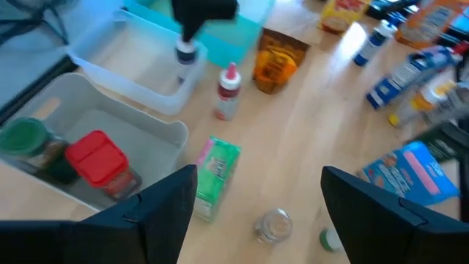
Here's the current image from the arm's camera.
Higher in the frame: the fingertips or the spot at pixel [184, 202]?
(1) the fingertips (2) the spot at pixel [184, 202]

(1) the fingertips

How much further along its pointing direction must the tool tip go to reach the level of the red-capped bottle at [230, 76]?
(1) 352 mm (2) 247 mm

(2) 247 mm

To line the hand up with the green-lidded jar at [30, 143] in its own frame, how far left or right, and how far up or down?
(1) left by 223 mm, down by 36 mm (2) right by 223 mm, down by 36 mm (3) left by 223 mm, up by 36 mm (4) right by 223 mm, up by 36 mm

(1) left by 223 mm, down by 36 mm

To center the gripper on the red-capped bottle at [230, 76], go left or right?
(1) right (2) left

(2) left

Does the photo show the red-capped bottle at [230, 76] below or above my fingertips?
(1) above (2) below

(1) above

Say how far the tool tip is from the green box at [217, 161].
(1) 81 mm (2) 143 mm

(2) 143 mm

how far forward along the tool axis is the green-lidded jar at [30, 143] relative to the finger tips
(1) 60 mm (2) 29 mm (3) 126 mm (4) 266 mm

(3) 126 mm

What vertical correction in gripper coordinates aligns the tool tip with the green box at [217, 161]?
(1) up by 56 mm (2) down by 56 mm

(2) down by 56 mm

